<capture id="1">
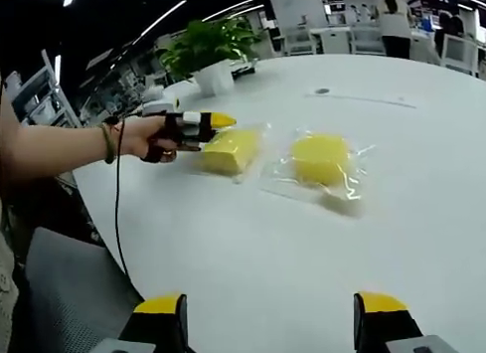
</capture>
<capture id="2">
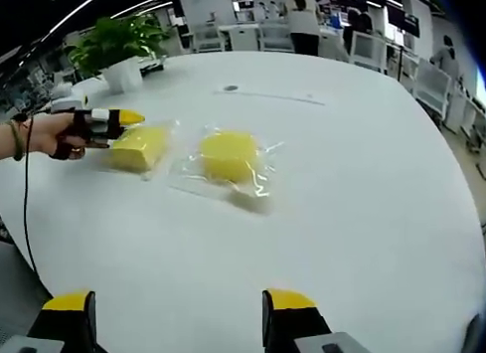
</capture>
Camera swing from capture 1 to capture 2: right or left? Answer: right
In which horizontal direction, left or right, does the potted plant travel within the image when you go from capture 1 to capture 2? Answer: left
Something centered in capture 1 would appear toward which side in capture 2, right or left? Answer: left
